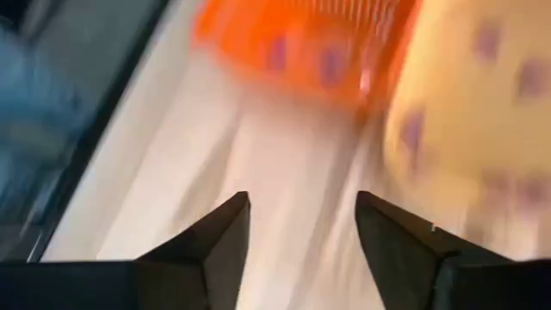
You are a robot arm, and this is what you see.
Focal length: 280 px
Q1. Please report the distance between the lens and the surface at x=61, y=229. Report lengths in millimeters.
A1. 246 millimeters

Q2. what depth is the surface at x=199, y=88 at
Report lengths in millimeters.
A2. 261 millimeters

Q3. Please report how much more distance separates the camera from the surface at x=239, y=155 than from the surface at x=391, y=208. Report lengths in millimeters.
A3. 150 millimeters

